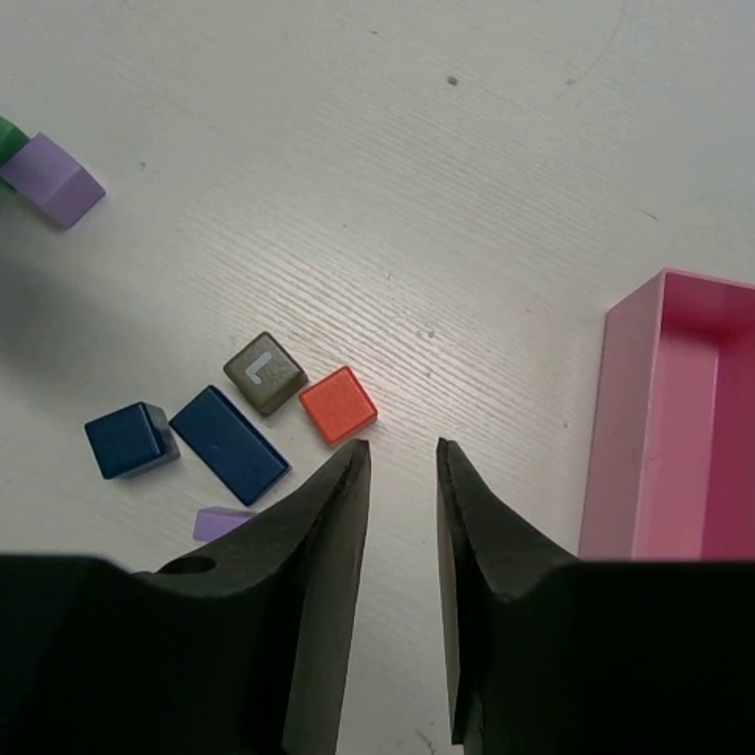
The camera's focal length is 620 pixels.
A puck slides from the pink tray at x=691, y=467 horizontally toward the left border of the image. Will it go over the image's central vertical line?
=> yes
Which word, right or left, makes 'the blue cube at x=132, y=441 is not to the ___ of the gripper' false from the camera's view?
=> left
